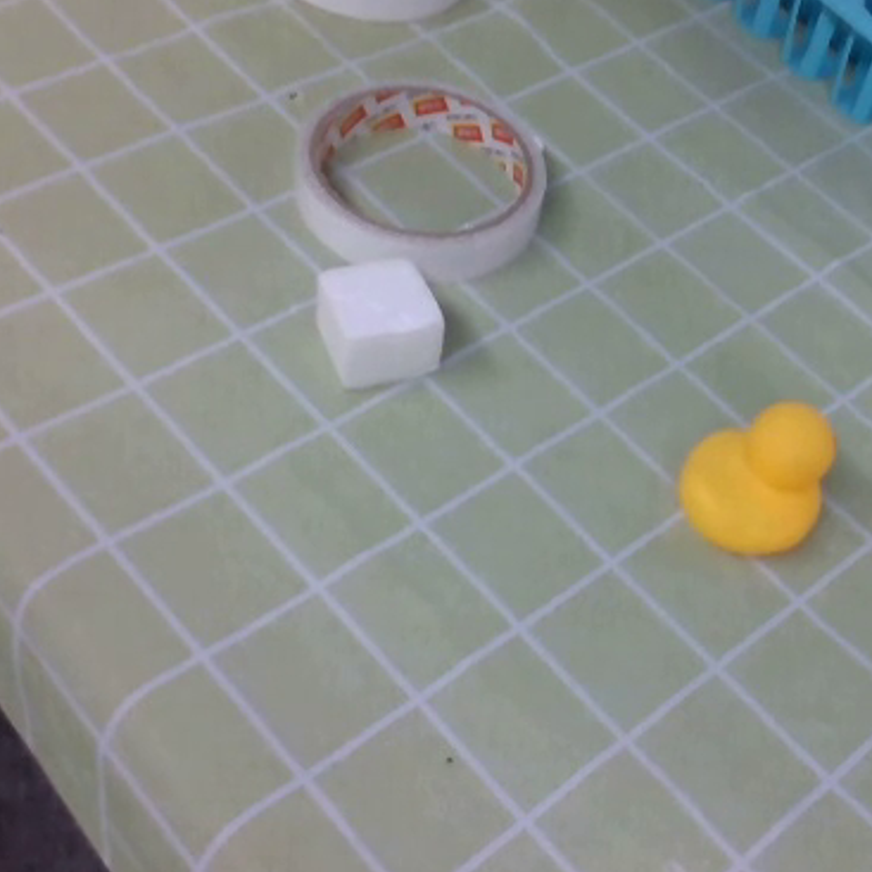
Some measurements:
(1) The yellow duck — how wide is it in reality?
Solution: It measures about 5.1 centimeters.
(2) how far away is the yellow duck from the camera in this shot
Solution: It's roughly 46.1 centimeters from the lens.
